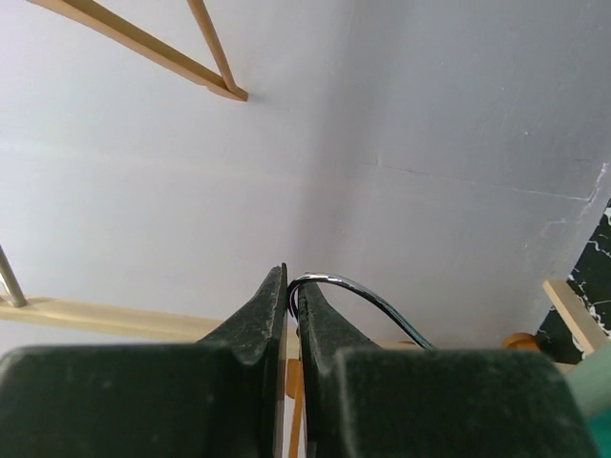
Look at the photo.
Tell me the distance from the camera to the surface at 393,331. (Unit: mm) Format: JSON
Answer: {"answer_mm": 534}
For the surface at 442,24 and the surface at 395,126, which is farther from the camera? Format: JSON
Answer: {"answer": "surface at 395,126"}
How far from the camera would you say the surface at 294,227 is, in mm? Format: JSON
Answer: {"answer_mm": 477}
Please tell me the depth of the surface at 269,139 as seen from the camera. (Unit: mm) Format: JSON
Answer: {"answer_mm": 423}
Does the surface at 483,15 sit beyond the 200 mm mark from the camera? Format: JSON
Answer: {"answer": true}
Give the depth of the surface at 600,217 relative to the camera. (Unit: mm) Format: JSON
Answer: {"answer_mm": 391}
